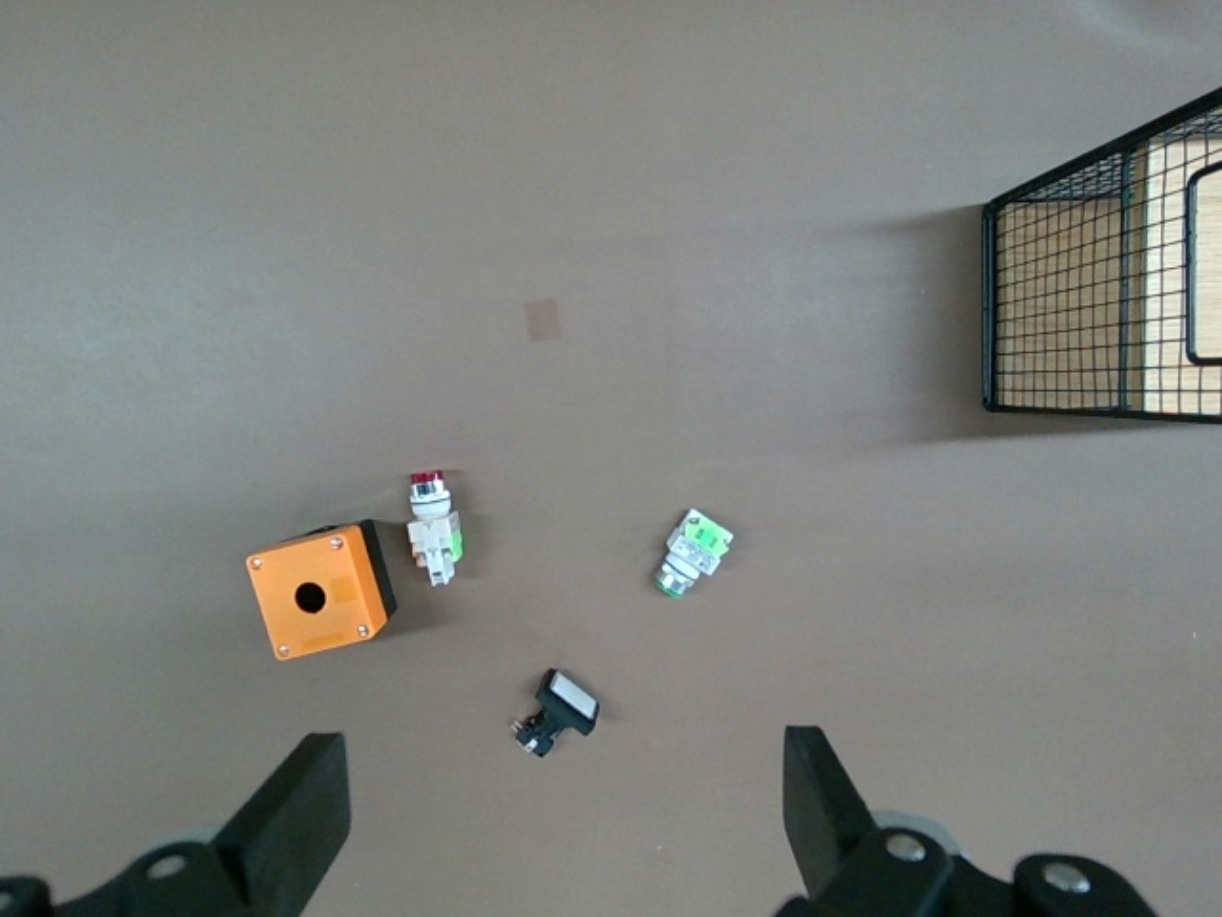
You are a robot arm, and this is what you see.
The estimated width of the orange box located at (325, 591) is 91 mm.
